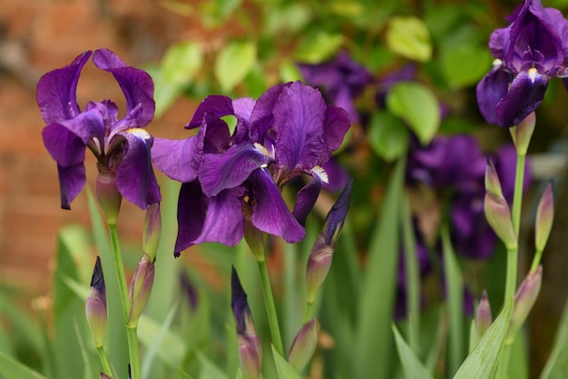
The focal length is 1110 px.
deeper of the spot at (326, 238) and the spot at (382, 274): the spot at (382, 274)
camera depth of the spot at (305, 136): 67.7 centimetres
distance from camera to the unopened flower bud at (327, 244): 71.3 centimetres
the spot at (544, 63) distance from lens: 72.7 centimetres
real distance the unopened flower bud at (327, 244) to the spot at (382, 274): 35.6 centimetres
